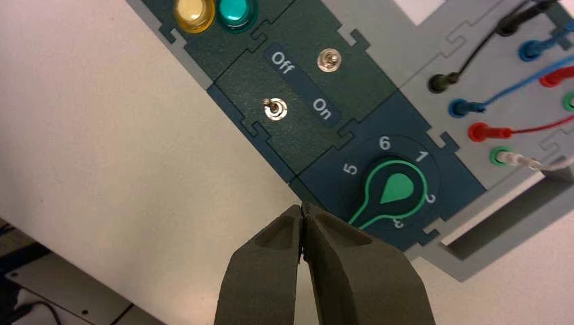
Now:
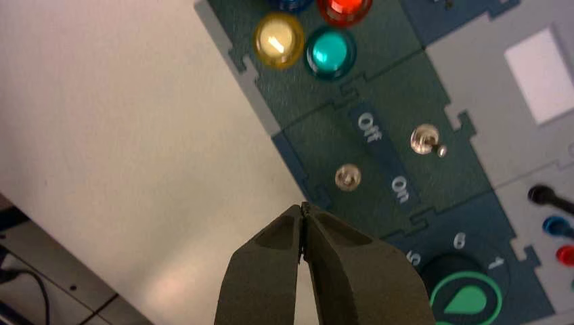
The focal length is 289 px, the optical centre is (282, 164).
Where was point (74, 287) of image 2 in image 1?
[85, 311]
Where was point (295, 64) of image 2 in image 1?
[211, 25]
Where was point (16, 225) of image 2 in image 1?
[28, 263]
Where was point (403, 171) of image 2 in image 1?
[319, 93]
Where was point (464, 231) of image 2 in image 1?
[385, 133]
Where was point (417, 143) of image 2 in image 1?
[324, 65]
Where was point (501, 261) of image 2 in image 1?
[426, 152]
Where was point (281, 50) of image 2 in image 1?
[197, 15]
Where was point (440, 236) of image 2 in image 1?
[367, 143]
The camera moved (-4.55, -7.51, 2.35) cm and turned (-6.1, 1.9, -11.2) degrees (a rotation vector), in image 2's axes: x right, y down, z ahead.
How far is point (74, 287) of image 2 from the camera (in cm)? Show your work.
Match in image 1: (85, 311)
Lens distortion: small
Without the rotation = (85, 311) rotated by (6.1, -1.9, 11.2) degrees = (57, 237)
Shift in y = 237 - 287 = -50 px
Pixels from centre = 237 - 164 = 73 px
Depth = (focal length * move down - pixels from centre * move ahead) / shift = (289 * (-7.51) - 73 * 2.35) / (-50) = (-2170.39 - 171.55) / (-50) = -2341.94 / (-50) = 46.8 cm
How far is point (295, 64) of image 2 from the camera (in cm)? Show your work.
Match in image 1: (211, 25)
Lens distortion: small
Without the rotation = (211, 25) rotated by (6.1, -1.9, 11.2) degrees = (230, -29)
Shift in y = -29 - 64 = -93 px
Pixels from centre = -29 - 164 = -193 px
Depth = (focal length * move down - pixels from centre * move ahead) / shift = (289 * (-7.51) - (-193) * 2.35) / (-93) = (-2170.39 - (-453.55)) / (-93) = -1716.84 / (-93) = 18.5 cm
